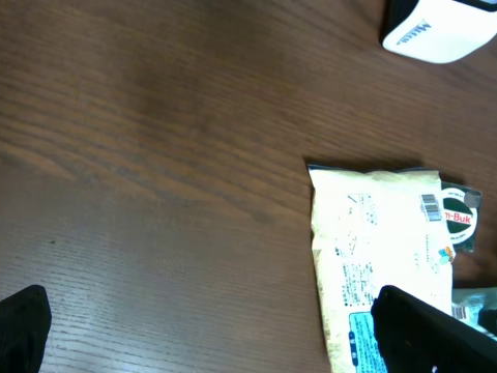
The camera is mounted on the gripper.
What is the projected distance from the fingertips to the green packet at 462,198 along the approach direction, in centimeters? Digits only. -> 22.5
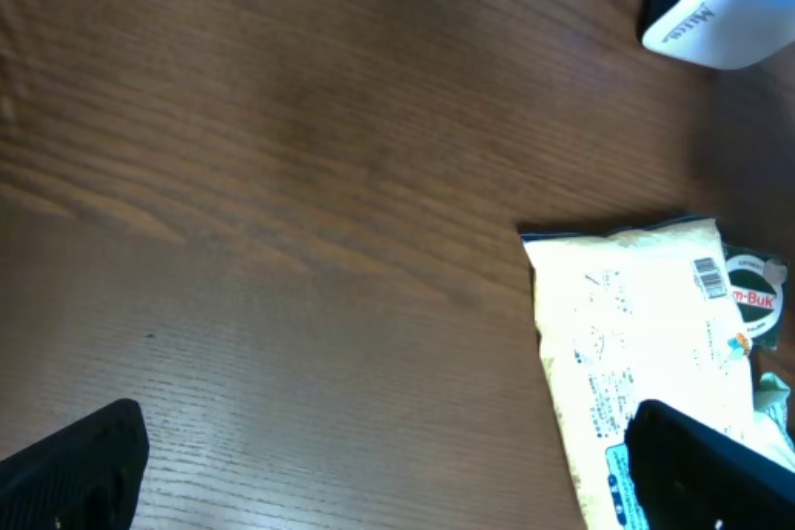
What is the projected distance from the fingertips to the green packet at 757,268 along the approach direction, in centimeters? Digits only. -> 22.4
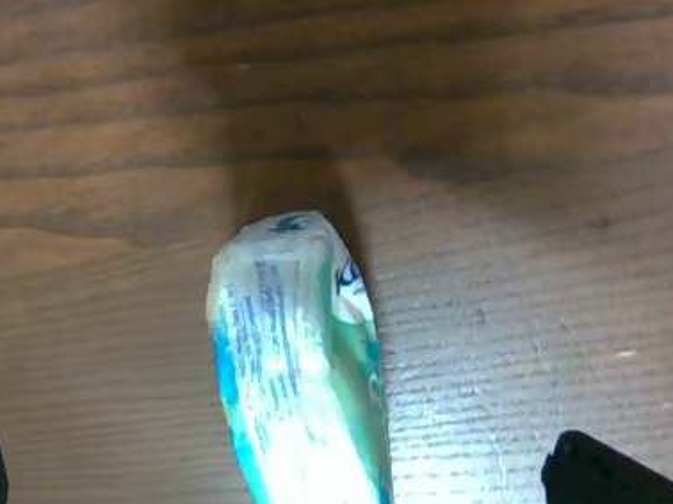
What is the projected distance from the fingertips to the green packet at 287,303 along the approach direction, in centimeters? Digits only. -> 2.9
